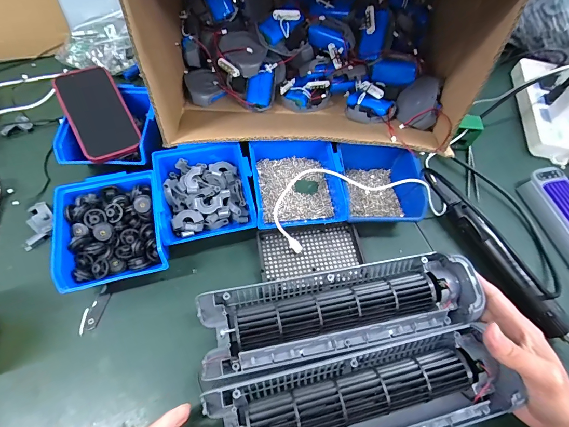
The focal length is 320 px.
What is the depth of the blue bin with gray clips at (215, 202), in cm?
43.1
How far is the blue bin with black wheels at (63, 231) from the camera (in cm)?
39.9
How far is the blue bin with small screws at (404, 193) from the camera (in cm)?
46.2
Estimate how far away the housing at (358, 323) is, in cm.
36.2
